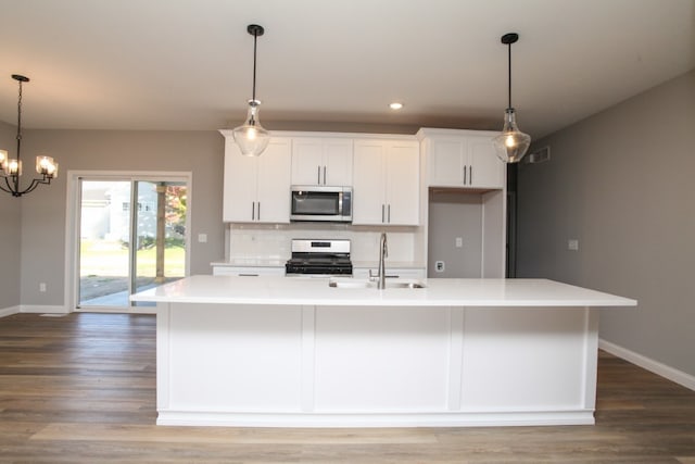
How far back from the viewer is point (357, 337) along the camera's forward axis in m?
2.16

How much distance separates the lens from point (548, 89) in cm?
325

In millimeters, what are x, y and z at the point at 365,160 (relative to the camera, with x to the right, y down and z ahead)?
(200, -801, 4078)

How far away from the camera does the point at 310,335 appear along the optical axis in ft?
7.00

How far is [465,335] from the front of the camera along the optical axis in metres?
2.18

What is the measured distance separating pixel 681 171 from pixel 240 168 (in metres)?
4.01

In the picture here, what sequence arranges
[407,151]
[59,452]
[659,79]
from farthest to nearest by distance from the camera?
[407,151]
[659,79]
[59,452]

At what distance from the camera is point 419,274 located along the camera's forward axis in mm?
3832

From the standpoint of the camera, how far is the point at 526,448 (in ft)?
6.52

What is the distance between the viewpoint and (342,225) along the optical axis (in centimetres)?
440

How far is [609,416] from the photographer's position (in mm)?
2322

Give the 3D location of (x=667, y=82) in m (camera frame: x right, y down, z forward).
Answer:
(2.64, -1.24, 3.01)

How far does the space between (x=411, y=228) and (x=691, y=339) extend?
2.62m

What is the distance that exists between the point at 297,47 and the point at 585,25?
6.16ft

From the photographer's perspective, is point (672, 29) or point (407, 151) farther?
point (407, 151)

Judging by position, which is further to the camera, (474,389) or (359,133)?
(359,133)

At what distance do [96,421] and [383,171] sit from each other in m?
3.26

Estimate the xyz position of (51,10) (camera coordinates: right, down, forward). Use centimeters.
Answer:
(-179, -134, 220)

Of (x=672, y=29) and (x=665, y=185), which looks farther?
(x=665, y=185)

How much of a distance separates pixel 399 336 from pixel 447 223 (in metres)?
2.59

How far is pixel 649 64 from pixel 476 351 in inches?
100

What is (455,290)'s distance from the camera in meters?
2.15

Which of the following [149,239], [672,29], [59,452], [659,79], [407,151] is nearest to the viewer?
[59,452]
